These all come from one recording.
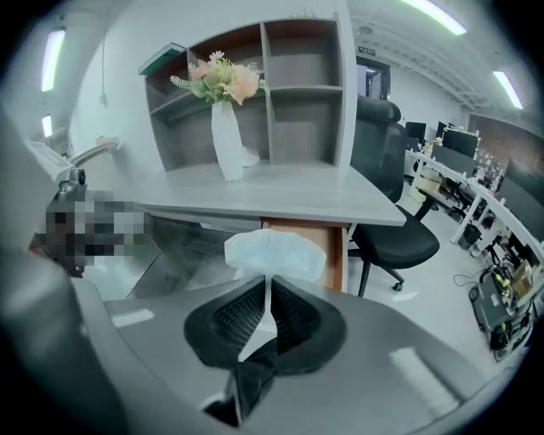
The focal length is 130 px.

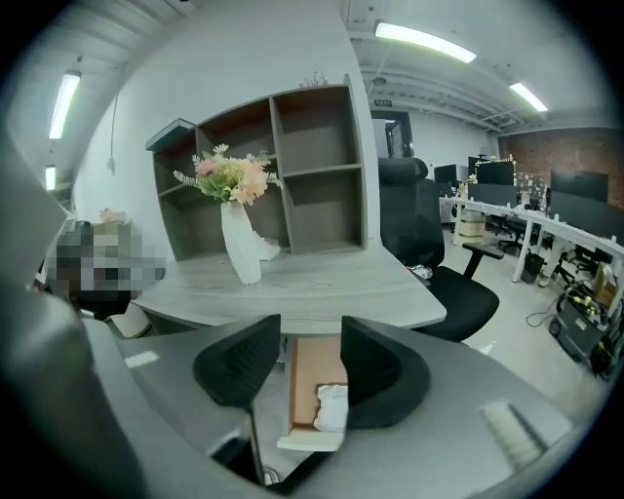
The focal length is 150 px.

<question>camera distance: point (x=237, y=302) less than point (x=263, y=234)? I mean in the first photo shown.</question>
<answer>Yes</answer>
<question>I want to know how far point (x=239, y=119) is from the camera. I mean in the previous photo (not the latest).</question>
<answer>0.509 meters</answer>
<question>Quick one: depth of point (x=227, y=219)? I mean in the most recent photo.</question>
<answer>0.307 meters</answer>
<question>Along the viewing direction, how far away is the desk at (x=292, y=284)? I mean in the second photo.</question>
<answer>0.343 meters</answer>
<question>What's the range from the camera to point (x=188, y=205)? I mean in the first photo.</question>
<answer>0.262 meters</answer>
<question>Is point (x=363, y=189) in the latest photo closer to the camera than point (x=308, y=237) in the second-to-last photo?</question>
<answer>No</answer>
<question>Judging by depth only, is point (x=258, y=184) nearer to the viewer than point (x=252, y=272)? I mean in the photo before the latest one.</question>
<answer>No</answer>
